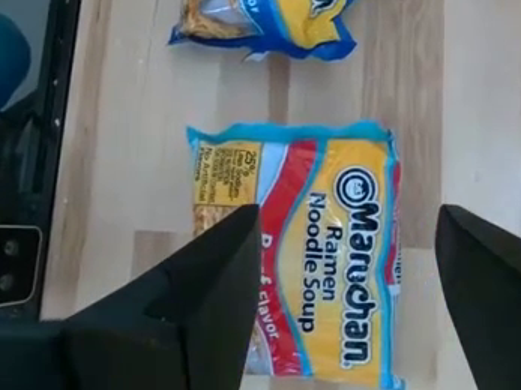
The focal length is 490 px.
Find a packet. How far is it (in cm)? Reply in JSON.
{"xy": [316, 171], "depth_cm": 25.1}
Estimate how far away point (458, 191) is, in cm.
27.1
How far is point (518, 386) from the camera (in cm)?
7.2
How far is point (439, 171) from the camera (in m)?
0.27
